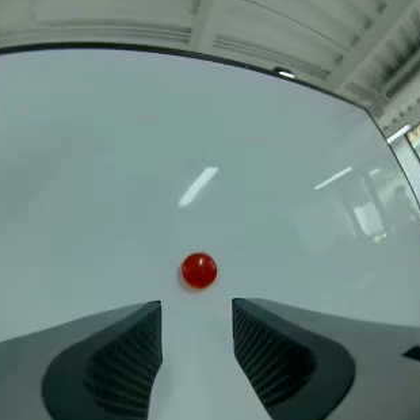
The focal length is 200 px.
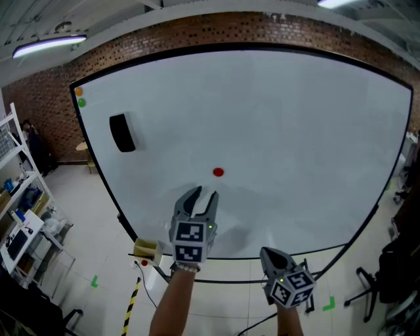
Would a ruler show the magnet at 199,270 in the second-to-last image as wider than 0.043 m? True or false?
false
